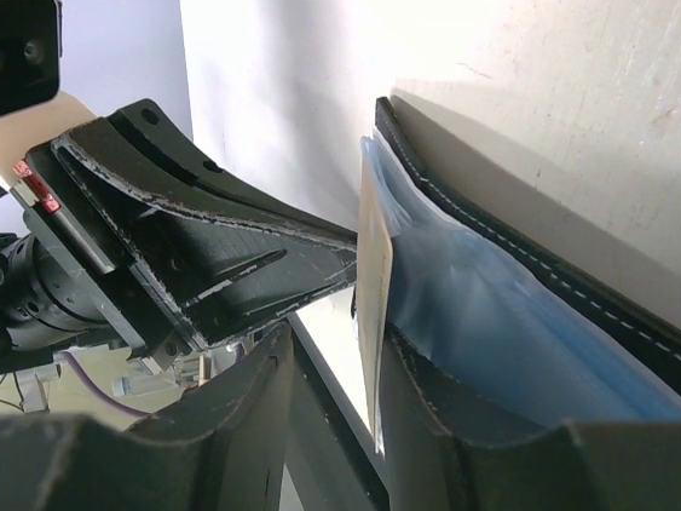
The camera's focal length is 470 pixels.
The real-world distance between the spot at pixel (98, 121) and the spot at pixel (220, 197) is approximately 5.2 centimetres.
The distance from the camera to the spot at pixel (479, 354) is 11.5 centimetres.
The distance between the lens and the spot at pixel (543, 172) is 11.2 centimetres.
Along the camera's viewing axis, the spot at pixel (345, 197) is 21.7 centimetres out.
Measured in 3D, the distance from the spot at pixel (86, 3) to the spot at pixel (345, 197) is 55.9 centimetres.
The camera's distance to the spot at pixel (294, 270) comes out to 18.6 centimetres.
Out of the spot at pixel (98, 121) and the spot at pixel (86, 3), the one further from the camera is the spot at pixel (86, 3).
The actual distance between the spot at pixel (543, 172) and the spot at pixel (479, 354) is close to 4.6 centimetres.
